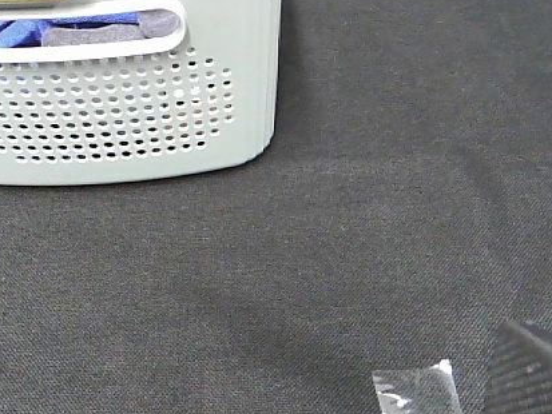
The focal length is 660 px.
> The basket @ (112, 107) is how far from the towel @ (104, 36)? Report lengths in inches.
2.1
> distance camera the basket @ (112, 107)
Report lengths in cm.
40.7
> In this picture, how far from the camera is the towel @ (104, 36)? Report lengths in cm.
36.5
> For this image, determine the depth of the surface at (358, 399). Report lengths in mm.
372
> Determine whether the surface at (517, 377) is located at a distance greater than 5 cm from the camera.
yes
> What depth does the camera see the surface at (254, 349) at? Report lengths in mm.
391
